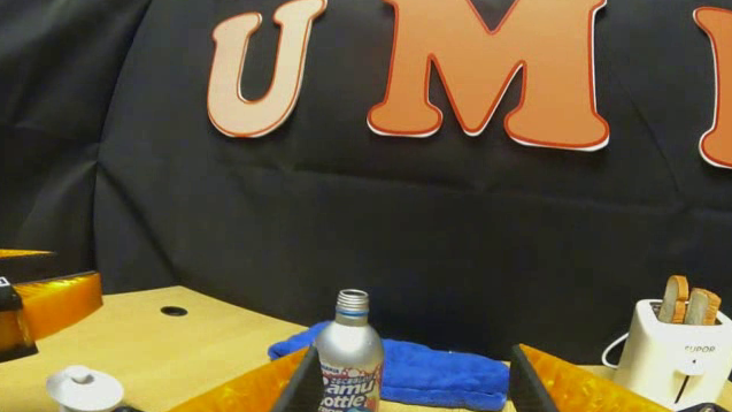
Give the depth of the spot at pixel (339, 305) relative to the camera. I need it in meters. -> 0.272 m
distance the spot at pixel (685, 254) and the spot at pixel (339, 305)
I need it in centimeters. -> 44.2 cm
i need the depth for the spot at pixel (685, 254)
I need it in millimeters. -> 348 mm
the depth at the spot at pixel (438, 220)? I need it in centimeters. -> 50.0 cm
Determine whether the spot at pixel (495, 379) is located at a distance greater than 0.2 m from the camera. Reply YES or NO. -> YES
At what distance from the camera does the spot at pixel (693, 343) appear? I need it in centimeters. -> 21.5 cm
